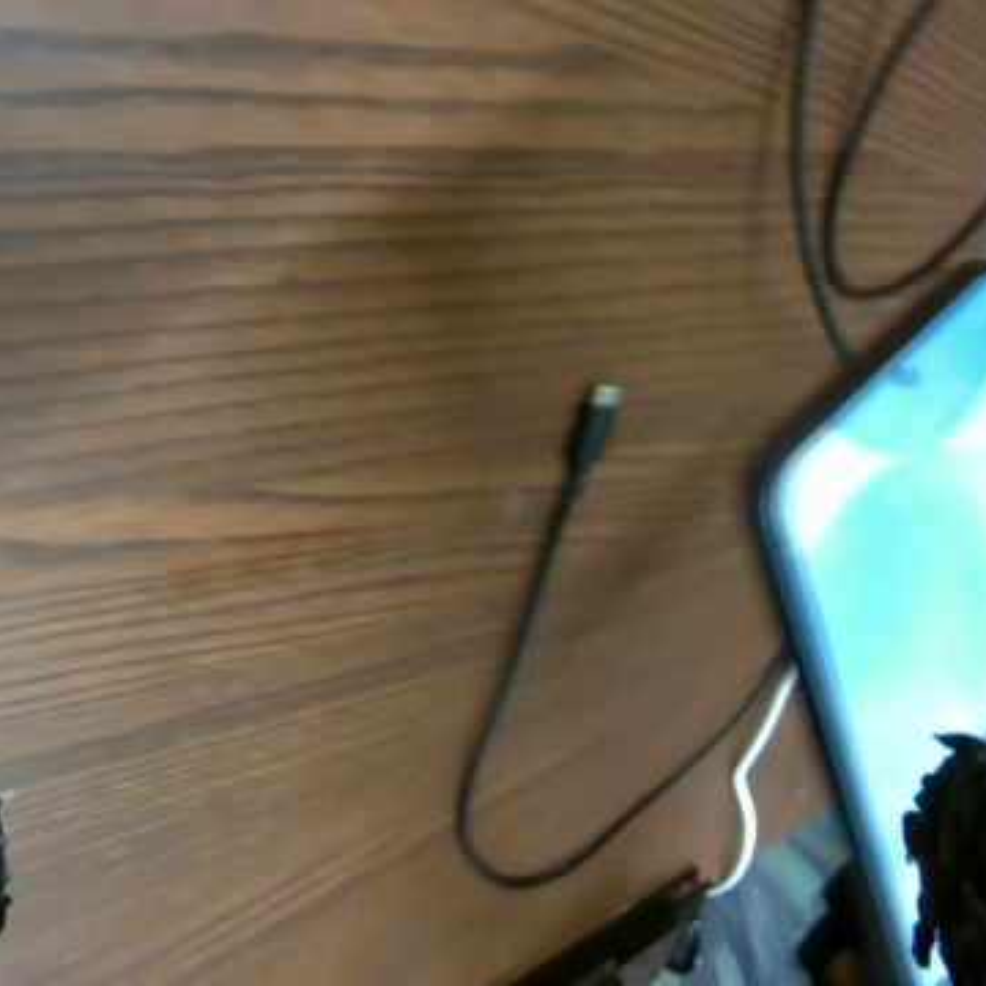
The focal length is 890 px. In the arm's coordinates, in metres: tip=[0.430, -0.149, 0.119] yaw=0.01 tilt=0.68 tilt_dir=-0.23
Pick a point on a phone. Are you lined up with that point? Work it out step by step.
Phone: at (902, 488)
Going straight down, the gripper lands at: (34, 369)
Error right in the image ≈ 0.105 m
Error up in the image ≈ -0.003 m
Image right, in the arm's axes = (cos(yaw), sin(yaw)) = (cos(0.01), sin(0.01)) = (1.000, 0.010)
Image up, in the arm's axes = (-sin(yaw), cos(yaw)) = (-0.010, 1.000)
Move = error right · image right + error up · image up = 0.105 · (1.000, 0.010) + (-0.003) · (-0.010, 1.000) = (0.105, -0.002) m
Target = tip + move = (0.430, -0.149) + (0.105, -0.002) = (0.535, -0.151) m
Distance to move = √(0.105² + (-0.002)²) = 0.105 m
Lined up (within 0.02 m)? 0.105 ≥ 0.02, so no
